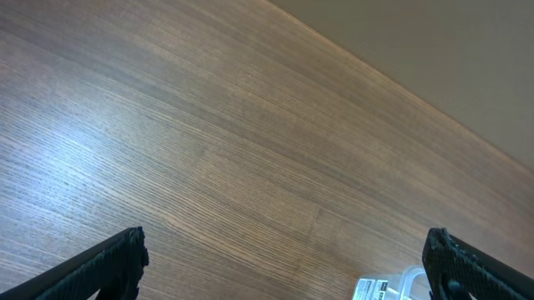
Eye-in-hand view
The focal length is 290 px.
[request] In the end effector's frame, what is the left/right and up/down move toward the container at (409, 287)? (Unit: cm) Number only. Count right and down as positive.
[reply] 11.8, 17.6
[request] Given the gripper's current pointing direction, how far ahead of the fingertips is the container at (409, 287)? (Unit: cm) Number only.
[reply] 11.4
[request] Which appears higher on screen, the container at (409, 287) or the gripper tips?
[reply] the gripper tips
